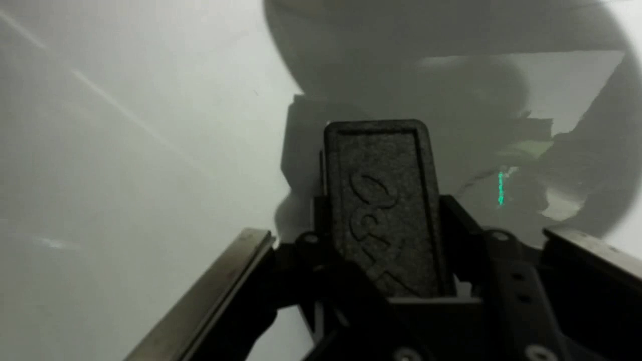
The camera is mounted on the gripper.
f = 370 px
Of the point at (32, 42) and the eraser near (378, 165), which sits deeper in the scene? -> The point at (32, 42).
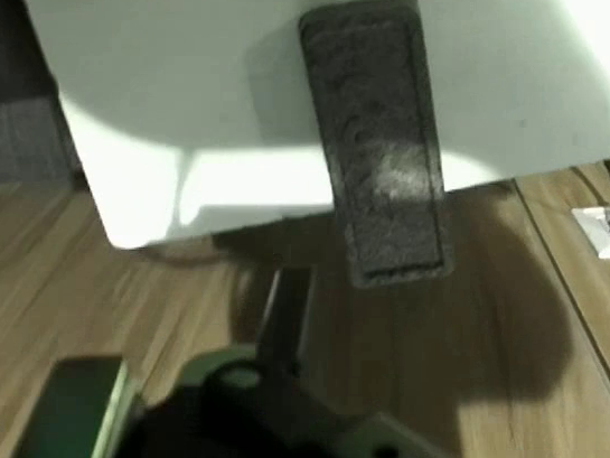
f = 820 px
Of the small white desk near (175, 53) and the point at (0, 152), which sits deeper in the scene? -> The point at (0, 152).
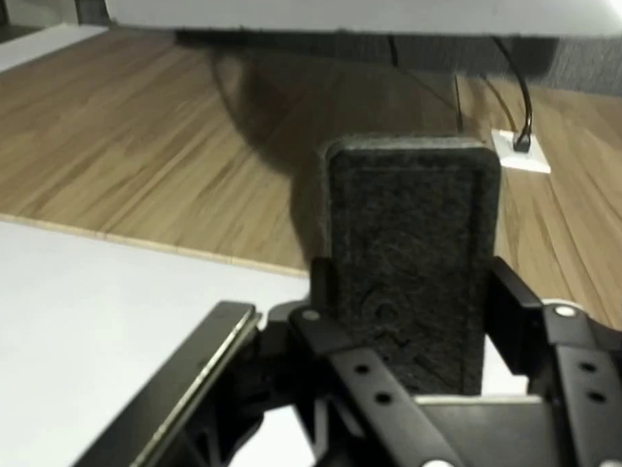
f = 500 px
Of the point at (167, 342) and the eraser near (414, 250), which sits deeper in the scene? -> The point at (167, 342).
